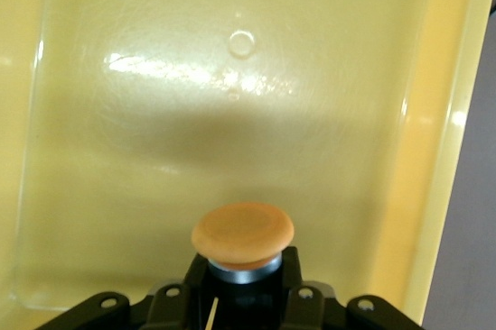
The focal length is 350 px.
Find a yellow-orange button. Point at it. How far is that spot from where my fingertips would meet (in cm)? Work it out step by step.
Where the fingertips would meet: at (250, 268), depth ≈ 16.4 cm
Yellow-orange button: at (242, 233), depth ≈ 13.9 cm
Ahead = object depth - fingertip depth = 13.9 - 16.4 = -2.5 cm
Right of the fingertips ≈ -0.1 cm
Down from the fingertips ≈ -2.3 cm
Straight-line distance = sqrt(ahead^2 + right^2 + down^2) = sqrt((-2.5)^2 + (-0.1)^2 + (-2.3)^2) = 3.4 cm
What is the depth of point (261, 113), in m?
0.209
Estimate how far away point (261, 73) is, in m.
0.206
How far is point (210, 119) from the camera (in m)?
0.205
